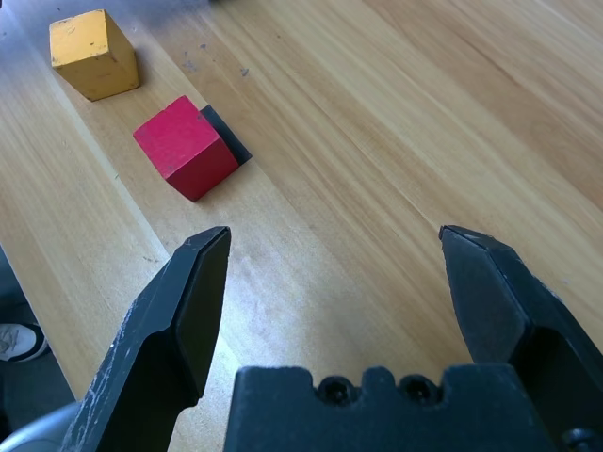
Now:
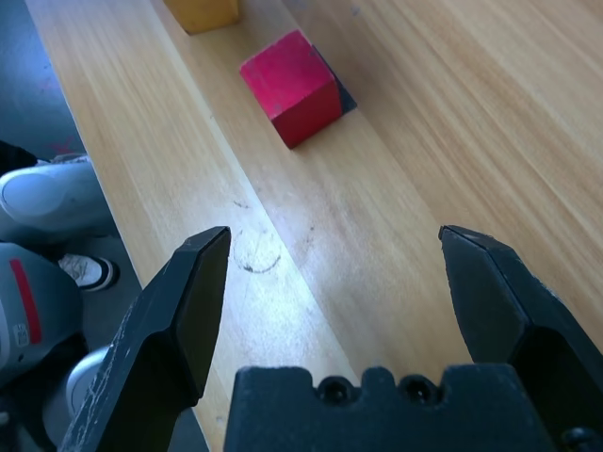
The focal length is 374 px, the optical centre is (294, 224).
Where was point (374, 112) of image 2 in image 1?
[268, 161]
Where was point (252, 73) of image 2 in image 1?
[145, 137]
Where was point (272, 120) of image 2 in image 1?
[167, 178]
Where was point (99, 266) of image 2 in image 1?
[33, 332]
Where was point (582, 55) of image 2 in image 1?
[434, 101]
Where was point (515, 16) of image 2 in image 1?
[379, 71]
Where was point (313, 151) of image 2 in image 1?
[215, 202]
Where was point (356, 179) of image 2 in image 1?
[256, 224]
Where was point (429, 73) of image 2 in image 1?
[312, 124]
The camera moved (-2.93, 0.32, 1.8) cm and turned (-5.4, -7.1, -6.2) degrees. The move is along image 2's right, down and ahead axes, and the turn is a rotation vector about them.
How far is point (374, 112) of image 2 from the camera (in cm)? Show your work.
In image 1: (268, 161)
Lens distortion: small
Without the rotation = (268, 161) rotated by (5.4, 7.1, 6.2) degrees = (323, 124)
Disparity in x = 323 − 374 = -51 px
Pixels from centre = 323 − 294 = 29 px
Depth = (focal length × move right − pixels from centre × move ahead) ÷ disparity = (374 × (-2.93) − 29 × 1.8) ÷ (-51) = (-1095.82 − 52.2) ÷ (-51) = -1148.02 ÷ (-51) = 22.5 cm
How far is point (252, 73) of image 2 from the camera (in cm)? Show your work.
In image 1: (145, 137)
Lens distortion: small
Without the rotation = (145, 137) rotated by (5.4, 7.1, 6.2) degrees = (205, 90)
Disparity in x = 205 − 252 = -47 px
Pixels from centre = 205 − 294 = -89 px
Depth = (focal length × move right − pixels from centre × move ahead) ÷ disparity = (374 × (-2.93) − (-89) × 1.8) ÷ (-47) = (-1095.82 − (-160.2)) ÷ (-47) = -935.62 ÷ (-47) = 19.9 cm
